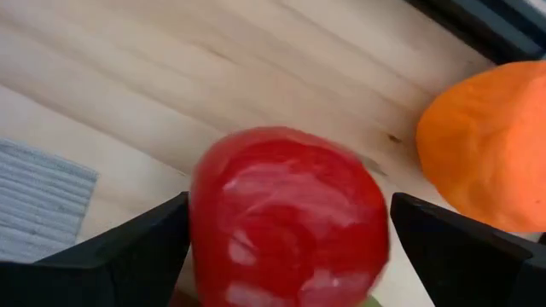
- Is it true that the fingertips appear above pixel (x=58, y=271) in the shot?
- yes
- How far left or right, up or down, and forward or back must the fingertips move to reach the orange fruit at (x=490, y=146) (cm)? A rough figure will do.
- right by 7 cm, up by 2 cm, forward by 1 cm
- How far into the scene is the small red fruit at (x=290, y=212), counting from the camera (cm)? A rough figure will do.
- 8 cm
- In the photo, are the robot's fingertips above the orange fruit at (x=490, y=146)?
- no
